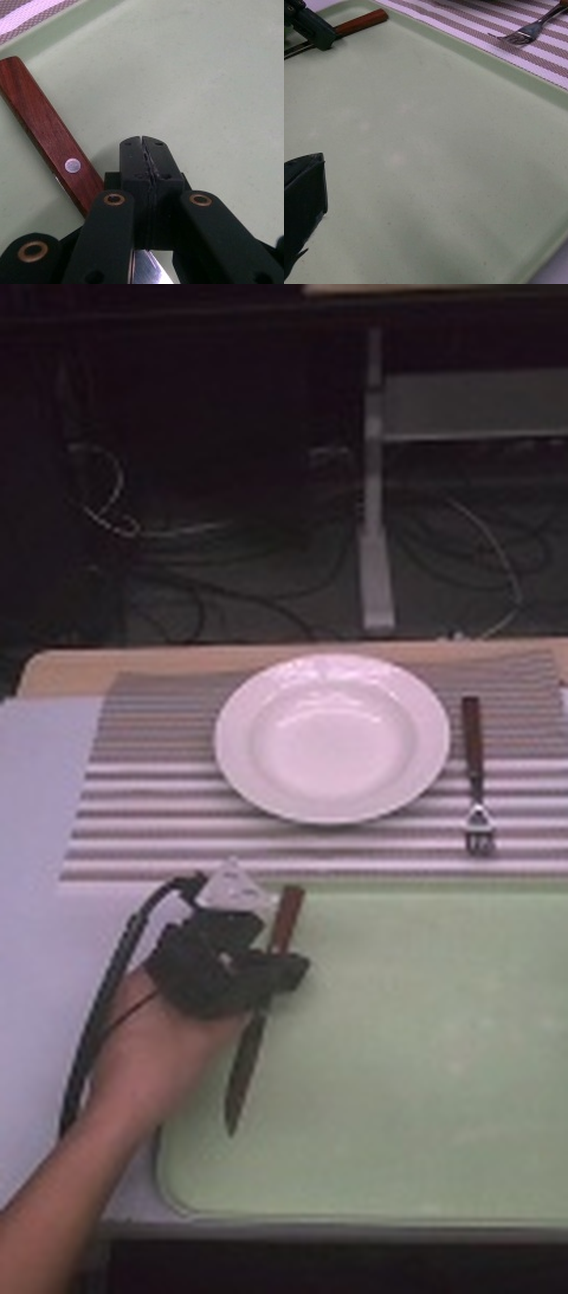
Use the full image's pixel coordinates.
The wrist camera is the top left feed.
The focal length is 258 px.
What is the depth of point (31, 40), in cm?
13.1
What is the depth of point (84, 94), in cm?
12.9
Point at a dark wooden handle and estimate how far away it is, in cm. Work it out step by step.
Position in the image: (39, 128)
Opposite edges: (34, 144), (64, 124)
Apparent size = √((64 − 34)² + (144 − 124)²) = 36 px
True size ≈ 1.5 cm
Depth = focal length × true size ÷ apparent size = 258 × 1.5 ÷ 36 = 10.8 cm
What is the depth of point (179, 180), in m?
0.075
